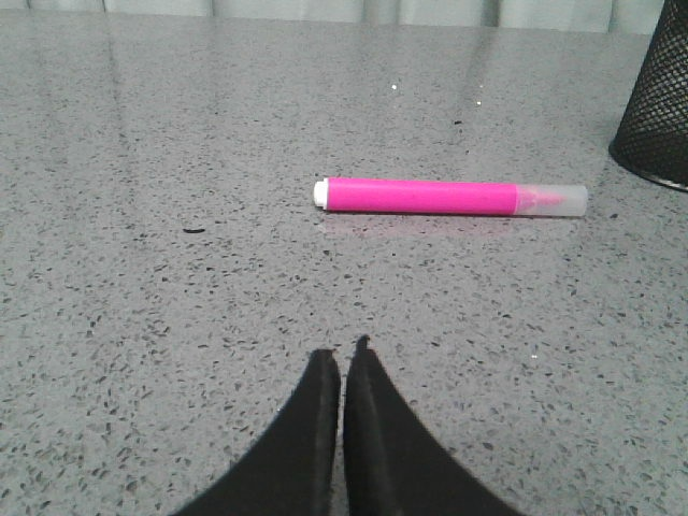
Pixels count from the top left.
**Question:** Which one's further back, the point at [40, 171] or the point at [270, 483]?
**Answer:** the point at [40, 171]

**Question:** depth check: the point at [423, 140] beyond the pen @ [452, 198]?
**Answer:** yes

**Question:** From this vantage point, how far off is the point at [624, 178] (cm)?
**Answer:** approximately 30.0 centimeters

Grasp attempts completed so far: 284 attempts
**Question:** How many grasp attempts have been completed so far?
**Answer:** A total of 284 attempts have been completed so far.

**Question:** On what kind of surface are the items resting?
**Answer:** A grey speckled surface

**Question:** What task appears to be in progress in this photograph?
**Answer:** Apparently picking up a pink marker

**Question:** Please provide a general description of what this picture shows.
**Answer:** A bright pink marker or pen with a translucent cap lies on a grey speckled surface, with part of a black mesh container at the right edge and dark gripper tips at the bottom.

